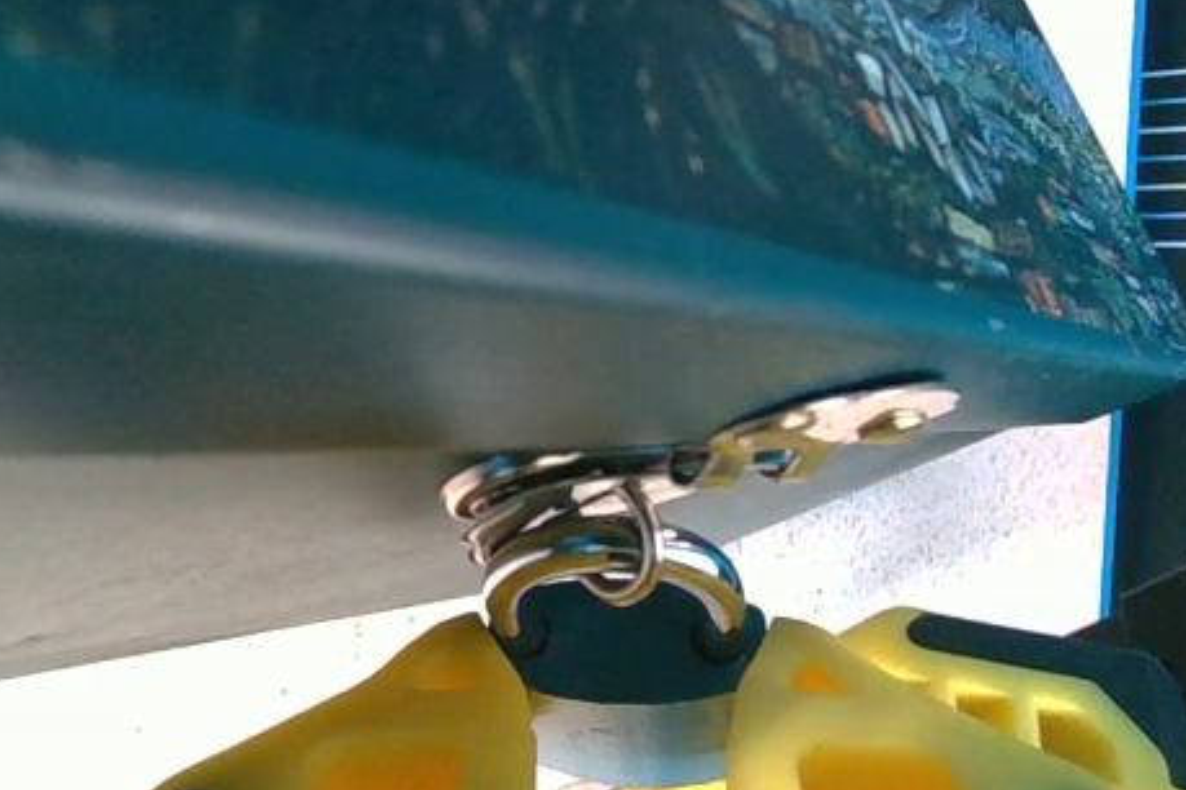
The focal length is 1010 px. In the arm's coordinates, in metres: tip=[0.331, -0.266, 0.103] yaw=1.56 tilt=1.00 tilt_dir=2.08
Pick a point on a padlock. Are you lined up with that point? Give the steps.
Padlock: pixel (621, 638)
Spot straight below the gripper: (140, 536)
Offset right in the picture ≈ -0.007 m (measured parallel to the ground, though from here the point appears right of the landing spot)
Offset up in the picture ≈ 0.008 m (measured parallel to the ground, though from here the point appears below the landing spot)
Picture right, in the arm's axes = (cos(yaw), sin(yaw)) = (cos(1.56), sin(1.56)) = (0.011, 1.000)
Picture up, in the arm's axes = (-sin(yaw), cos(yaw)) = (-1.000, 0.011)
Move = offset right × picture right + offset up × picture up = -0.007 × (0.011, 1.000) + 0.008 × (-1.000, 0.011) = (-0.008, -0.007) m
Target = tip + move = (0.331, -0.266) + (-0.008, -0.007) = (0.323, -0.273) m
Length of the move = √((-0.008)² + (-0.007)²) = 0.011 m
Lined up (within 0.02 m)? 0.011 < 0.02, so yes
